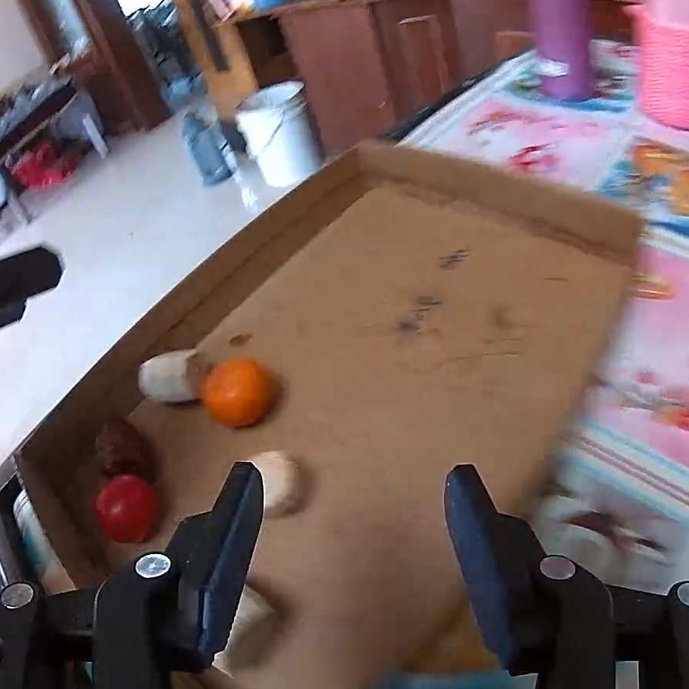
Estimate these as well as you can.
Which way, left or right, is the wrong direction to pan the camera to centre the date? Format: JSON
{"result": "right"}
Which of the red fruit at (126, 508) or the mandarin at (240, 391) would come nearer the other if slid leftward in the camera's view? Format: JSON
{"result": "the mandarin"}
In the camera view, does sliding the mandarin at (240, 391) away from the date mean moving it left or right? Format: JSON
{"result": "right"}
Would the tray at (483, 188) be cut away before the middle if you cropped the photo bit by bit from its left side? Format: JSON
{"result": "no"}
